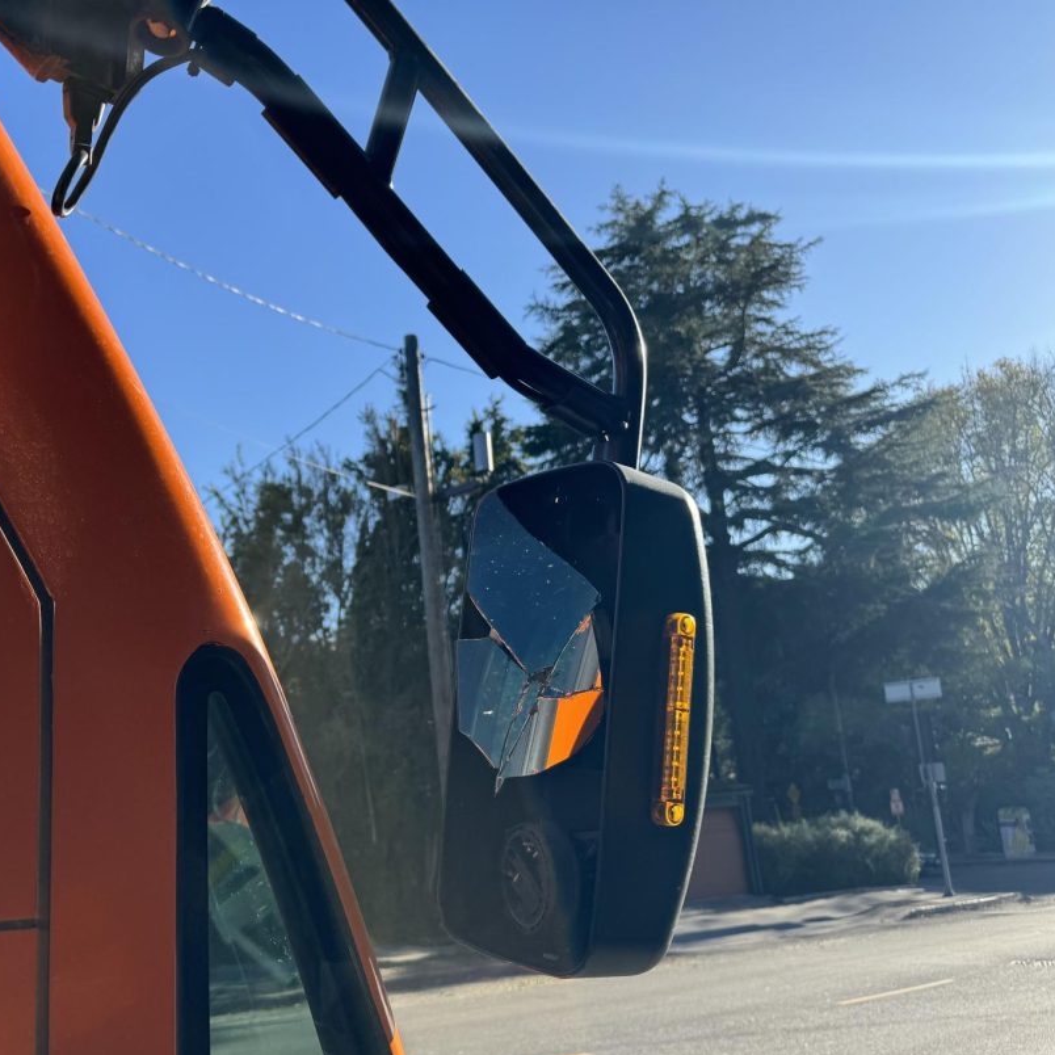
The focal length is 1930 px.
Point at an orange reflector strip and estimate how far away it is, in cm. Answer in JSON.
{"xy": [676, 719], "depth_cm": 161.9}
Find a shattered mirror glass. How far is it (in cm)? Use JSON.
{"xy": [528, 651], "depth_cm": 165.8}
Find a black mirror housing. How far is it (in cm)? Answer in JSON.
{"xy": [576, 723], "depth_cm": 163.3}
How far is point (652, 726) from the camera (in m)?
1.619
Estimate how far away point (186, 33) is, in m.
1.680
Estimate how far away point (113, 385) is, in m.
1.624
